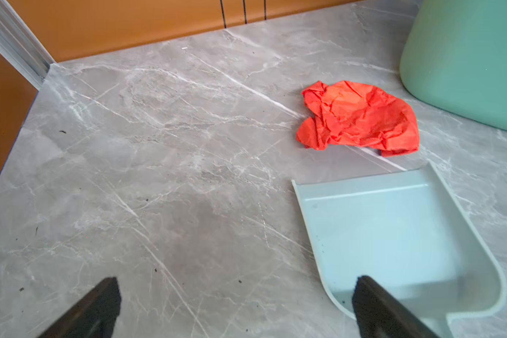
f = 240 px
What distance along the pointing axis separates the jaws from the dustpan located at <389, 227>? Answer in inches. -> 3.9 in.
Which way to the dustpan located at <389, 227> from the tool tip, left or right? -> Right.
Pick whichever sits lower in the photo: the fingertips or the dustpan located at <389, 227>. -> The fingertips.
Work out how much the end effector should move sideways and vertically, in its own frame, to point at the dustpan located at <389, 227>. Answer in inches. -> Right 5.3 in, down 2.5 in.
